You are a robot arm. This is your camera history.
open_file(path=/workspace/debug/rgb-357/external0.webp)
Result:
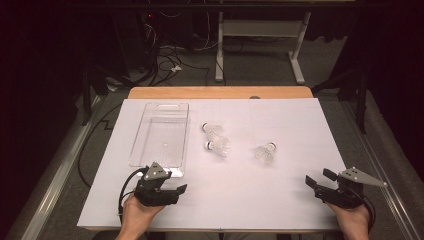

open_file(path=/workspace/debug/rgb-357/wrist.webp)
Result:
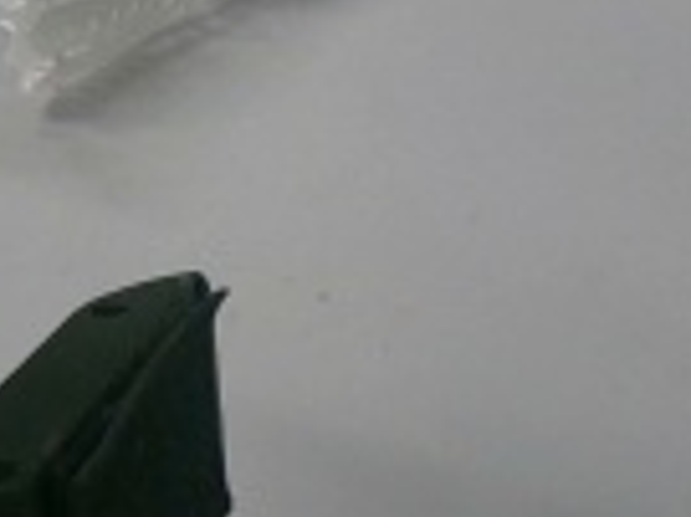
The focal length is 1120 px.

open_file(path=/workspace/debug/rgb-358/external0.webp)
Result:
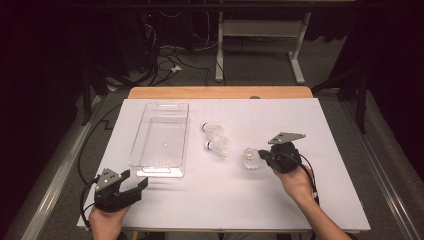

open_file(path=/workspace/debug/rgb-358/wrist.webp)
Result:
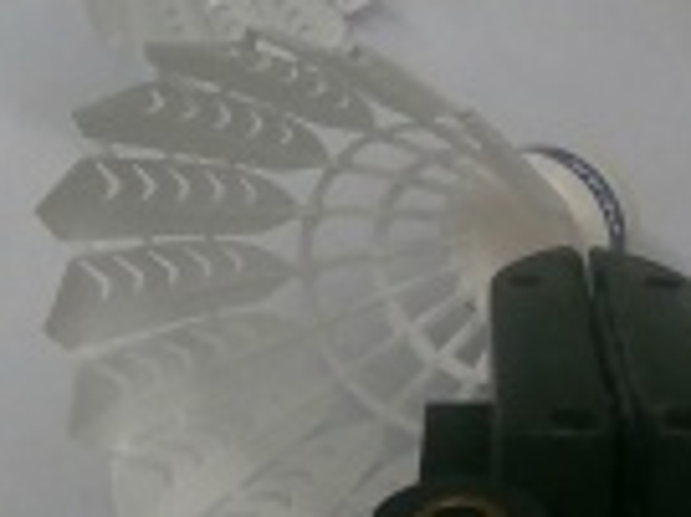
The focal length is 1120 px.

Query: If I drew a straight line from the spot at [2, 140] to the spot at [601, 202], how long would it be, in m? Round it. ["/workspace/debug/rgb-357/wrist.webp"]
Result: The spot at [2, 140] and the spot at [601, 202] are 0.11 metres apart.
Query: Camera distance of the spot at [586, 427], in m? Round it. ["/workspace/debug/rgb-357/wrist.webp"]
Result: The estimated depth of the spot at [586, 427] from the camera is 0.14 metres.
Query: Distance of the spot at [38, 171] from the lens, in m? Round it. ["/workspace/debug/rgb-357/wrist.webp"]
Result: Along the camera's viewing axis, the spot at [38, 171] is 0.21 metres out.
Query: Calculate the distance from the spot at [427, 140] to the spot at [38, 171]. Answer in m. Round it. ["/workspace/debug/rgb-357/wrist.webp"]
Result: A string stretched from the spot at [427, 140] to the spot at [38, 171] would measure 0.07 metres.
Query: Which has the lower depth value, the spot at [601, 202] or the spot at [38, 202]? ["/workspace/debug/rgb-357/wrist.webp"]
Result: Comparing how far the spot at [601, 202] and the spot at [38, 202] are from the camera, the nearer is the spot at [601, 202].
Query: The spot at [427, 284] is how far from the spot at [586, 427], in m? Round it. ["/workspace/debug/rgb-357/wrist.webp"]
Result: The spot at [586, 427] and the spot at [427, 284] sit about 0.04 metres from each other.
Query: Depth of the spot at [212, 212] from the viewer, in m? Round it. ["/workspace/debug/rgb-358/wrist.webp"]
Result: The depth of the spot at [212, 212] is 0.16 metres.
